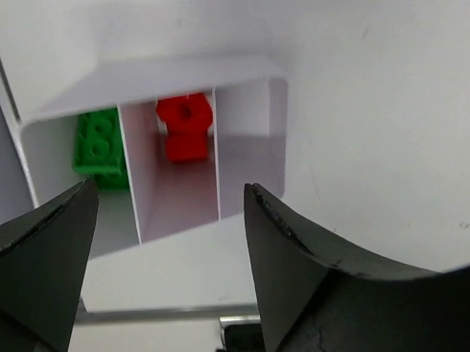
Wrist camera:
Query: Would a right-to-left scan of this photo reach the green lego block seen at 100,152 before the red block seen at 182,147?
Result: no
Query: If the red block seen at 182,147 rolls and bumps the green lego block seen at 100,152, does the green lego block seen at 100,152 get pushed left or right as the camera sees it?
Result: left
